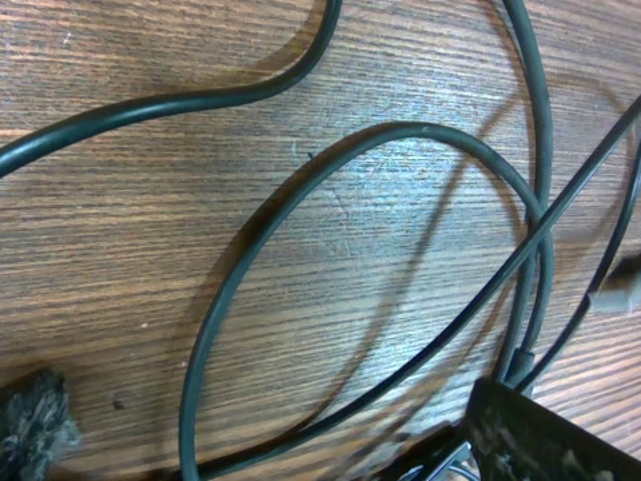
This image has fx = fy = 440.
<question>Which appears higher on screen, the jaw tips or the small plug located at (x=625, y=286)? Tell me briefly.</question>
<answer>The small plug located at (x=625, y=286) is higher in the frame.</answer>
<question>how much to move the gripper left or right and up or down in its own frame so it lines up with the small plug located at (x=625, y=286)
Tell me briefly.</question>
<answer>Shift 16 centimeters right and 3 centimeters down.</answer>
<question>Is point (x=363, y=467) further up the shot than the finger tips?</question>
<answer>No.</answer>
